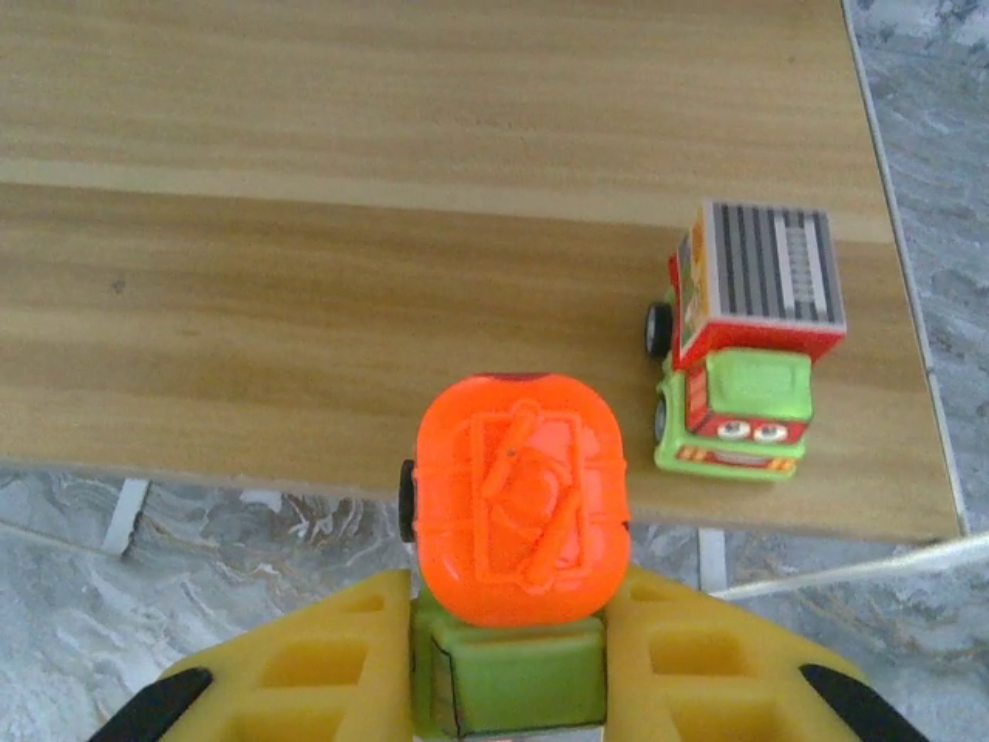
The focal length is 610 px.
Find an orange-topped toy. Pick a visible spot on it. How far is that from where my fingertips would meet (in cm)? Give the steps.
Where the fingertips would meet: pixel (503, 600), depth ≈ 9.3 cm
Orange-topped toy: pixel (519, 526), depth ≈ 6.5 cm
Ahead = object depth - fingertip depth = 6.5 - 9.3 = -2.8 cm
Right of the fingertips ≈ 0.1 cm
Down from the fingertips ≈ -1.9 cm
Total distance = sqrt(ahead^2 + right^2 + down^2) = sqrt((-2.8)^2 + 0.1^2 + (-1.9)^2) = 3.4 cm
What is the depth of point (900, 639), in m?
0.269
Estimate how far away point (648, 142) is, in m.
0.176
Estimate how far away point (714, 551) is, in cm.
28.4
